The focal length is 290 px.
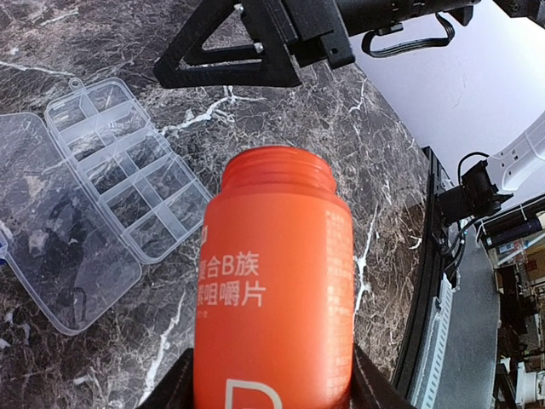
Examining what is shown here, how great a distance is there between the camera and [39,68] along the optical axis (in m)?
0.162

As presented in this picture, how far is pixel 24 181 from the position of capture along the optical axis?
0.138 m

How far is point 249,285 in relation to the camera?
7.1 centimetres

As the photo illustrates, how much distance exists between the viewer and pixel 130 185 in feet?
0.600

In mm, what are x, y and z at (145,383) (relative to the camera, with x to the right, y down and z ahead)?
(-71, 105, 141)

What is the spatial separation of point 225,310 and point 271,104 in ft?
0.902

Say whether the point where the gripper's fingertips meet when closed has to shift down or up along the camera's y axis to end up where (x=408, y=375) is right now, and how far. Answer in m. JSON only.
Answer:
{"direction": "down", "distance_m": 0.151}

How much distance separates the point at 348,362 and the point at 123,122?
0.207 metres

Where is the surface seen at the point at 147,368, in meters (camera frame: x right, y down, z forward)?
(-0.070, 0.097, 0.146)

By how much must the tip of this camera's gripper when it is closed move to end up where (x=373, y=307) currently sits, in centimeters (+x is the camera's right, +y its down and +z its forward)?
(11.3, 5.4, 19.4)

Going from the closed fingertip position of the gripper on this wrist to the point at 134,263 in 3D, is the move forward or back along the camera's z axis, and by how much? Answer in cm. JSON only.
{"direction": "forward", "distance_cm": 7.5}

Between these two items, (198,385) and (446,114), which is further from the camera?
(446,114)

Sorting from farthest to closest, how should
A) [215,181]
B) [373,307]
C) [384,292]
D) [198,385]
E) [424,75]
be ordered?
[424,75] > [384,292] > [373,307] > [215,181] > [198,385]

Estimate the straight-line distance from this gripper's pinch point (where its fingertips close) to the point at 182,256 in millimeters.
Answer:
114

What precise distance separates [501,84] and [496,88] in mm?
16

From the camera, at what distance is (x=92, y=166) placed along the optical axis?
170 millimetres

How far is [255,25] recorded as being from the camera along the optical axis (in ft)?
0.380

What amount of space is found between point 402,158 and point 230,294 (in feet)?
1.632

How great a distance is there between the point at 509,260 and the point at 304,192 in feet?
3.157

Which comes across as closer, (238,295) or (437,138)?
(238,295)

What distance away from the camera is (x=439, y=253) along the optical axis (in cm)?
44.1

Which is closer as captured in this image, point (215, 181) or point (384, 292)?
point (215, 181)

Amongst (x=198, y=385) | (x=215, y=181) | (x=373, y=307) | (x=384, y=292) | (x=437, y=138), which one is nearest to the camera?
(x=198, y=385)

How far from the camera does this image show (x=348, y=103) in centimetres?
42.9

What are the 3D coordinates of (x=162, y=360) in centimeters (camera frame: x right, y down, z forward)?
(-6.3, 9.4, 15.3)

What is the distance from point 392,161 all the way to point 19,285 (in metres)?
0.493

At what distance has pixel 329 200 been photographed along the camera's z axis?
0.083 m
